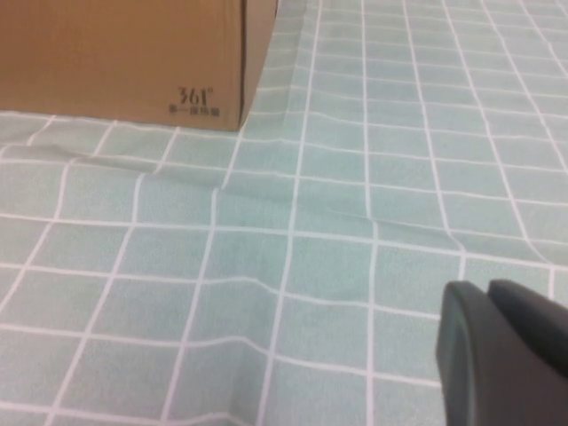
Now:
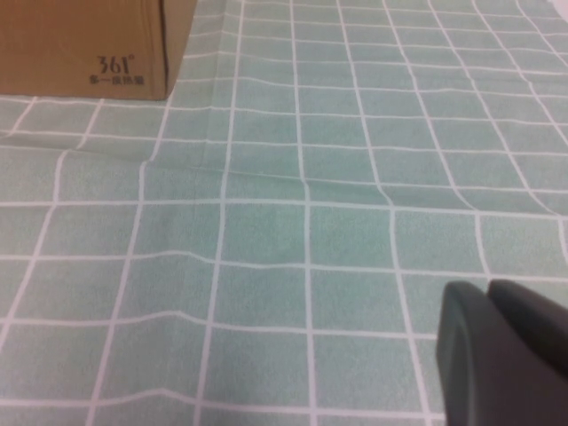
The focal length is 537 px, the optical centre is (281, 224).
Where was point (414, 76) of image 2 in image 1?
[486, 121]
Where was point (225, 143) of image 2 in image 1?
[294, 177]
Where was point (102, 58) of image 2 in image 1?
[183, 89]
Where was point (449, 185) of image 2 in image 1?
[522, 237]
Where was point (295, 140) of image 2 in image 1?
[362, 179]
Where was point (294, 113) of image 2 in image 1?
[362, 151]
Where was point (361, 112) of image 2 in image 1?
[431, 154]
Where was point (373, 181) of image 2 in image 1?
[441, 226]
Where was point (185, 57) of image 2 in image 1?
[258, 89]
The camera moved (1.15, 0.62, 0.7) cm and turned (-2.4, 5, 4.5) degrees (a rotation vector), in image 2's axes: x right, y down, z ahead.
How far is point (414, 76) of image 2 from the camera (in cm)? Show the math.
In image 1: (486, 121)
Lens distortion: small
Without the rotation = (486, 121) rotated by (2.4, -5, -4.5) degrees = (426, 87)
Disparity in x = 426 - 414 = 12 px
Pixels from centre = 426 - 281 = 145 px
Depth = (focal length * move right - pixels from centre * move ahead) / disparity = (537 * 1.15 - 145 * 0.7) / 12 = (617.55 - 101.5) / 12 = 516.05 / 12 = 43.0 cm
